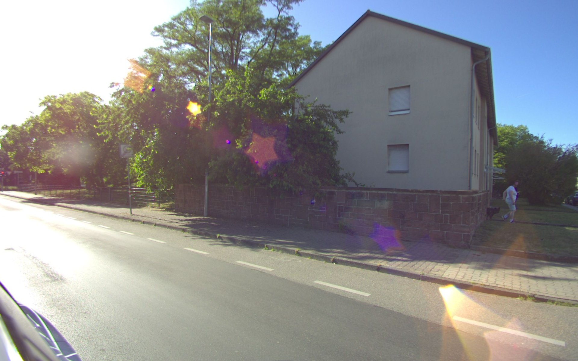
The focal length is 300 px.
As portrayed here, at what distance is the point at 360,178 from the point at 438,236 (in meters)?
8.57

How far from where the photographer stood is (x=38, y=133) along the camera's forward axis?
31.9 metres

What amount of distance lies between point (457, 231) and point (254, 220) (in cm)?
687

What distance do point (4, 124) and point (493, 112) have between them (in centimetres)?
4757

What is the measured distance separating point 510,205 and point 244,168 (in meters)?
10.3

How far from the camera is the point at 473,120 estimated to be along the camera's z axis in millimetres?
13157

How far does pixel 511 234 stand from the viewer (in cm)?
797

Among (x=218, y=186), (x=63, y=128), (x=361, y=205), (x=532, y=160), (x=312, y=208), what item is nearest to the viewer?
(x=361, y=205)

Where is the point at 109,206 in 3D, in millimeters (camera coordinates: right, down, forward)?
(-11316, 1722, 19451)

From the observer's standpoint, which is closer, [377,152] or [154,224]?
[154,224]

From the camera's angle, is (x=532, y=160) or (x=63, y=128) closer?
(x=532, y=160)

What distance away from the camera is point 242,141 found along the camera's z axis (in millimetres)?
10429

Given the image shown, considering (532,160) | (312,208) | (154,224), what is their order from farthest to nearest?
(532,160), (154,224), (312,208)

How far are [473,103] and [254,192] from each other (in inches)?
399

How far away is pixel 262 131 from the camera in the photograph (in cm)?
1138

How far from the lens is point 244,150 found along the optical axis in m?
10.4

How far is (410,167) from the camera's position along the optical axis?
14342 millimetres

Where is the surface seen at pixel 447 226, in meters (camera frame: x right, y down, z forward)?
(3.92, 1.09, 7.22)

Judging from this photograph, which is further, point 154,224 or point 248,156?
point 154,224

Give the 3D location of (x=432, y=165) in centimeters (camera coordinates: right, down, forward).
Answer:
(679, -63, 1379)

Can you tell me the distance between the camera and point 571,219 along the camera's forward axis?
1270 centimetres

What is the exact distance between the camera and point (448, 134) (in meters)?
13.4

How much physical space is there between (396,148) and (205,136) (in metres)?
9.26
